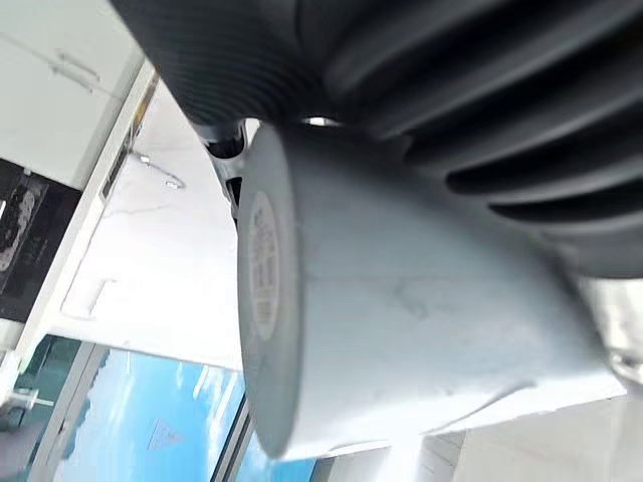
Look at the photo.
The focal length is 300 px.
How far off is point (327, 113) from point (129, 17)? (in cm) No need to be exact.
5 centimeters.

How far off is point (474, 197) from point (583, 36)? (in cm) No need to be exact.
3 centimeters.

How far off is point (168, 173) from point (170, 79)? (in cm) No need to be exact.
141 centimeters.

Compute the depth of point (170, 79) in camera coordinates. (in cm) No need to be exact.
8 centimeters.

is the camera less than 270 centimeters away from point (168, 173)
Yes.

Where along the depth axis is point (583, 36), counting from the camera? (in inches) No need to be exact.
2 inches.

